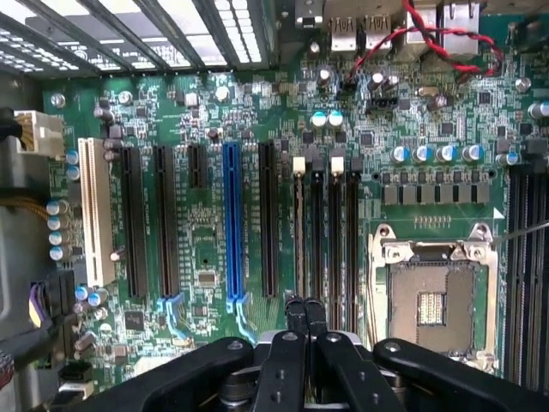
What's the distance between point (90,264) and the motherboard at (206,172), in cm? ~8.6 centimeters
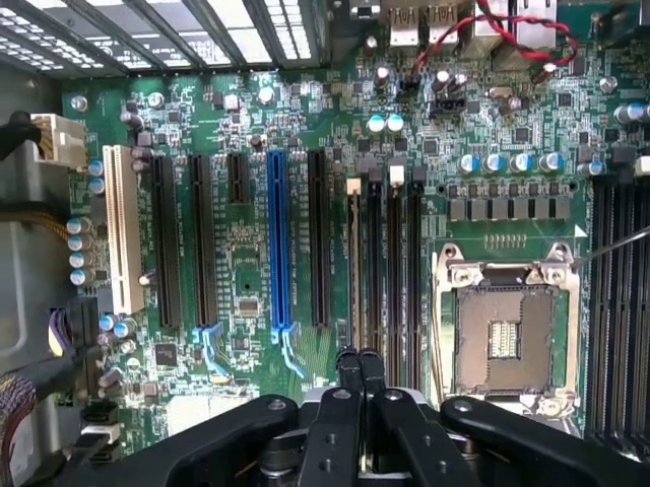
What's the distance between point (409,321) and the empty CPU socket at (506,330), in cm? ~5.1 centimeters
